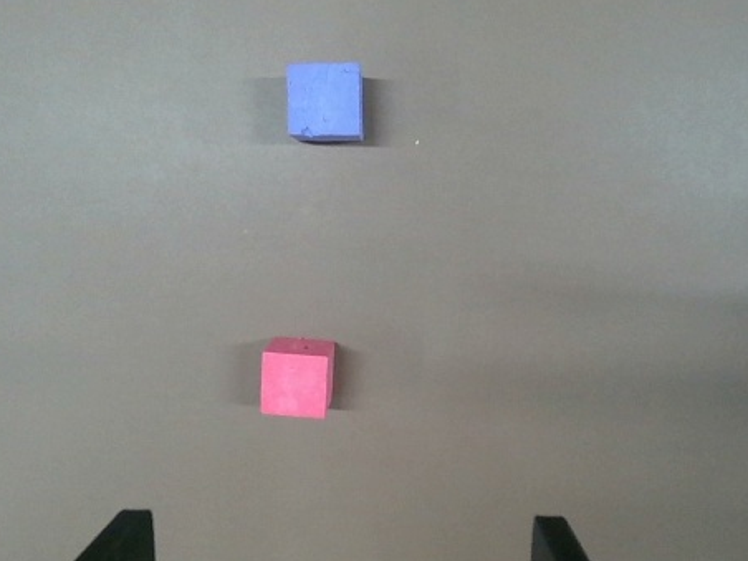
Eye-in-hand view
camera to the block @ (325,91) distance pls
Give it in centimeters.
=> 53.7cm
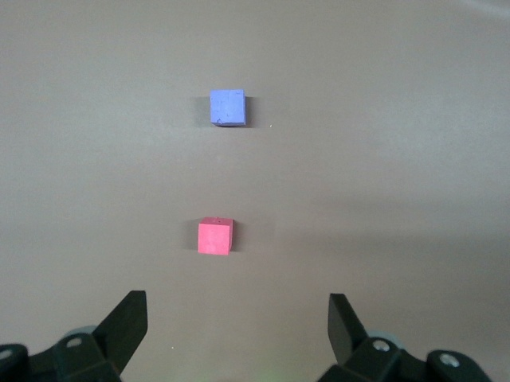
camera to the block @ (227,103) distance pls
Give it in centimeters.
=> 56.1cm
